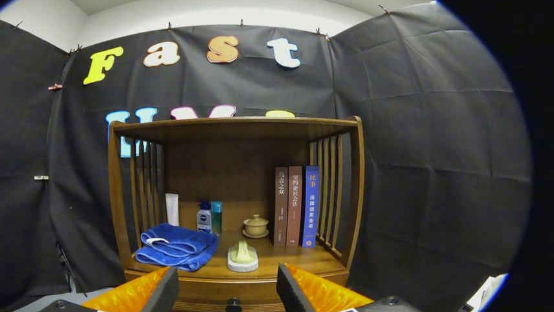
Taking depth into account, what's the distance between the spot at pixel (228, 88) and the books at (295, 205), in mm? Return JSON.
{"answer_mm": 924}
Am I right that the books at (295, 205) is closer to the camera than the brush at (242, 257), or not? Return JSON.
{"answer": false}
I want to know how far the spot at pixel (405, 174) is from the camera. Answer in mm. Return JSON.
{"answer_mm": 882}
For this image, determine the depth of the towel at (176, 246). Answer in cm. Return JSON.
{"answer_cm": 43.3}
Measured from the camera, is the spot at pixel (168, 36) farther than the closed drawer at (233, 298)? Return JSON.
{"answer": true}
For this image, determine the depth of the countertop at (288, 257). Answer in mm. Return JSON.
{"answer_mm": 512}
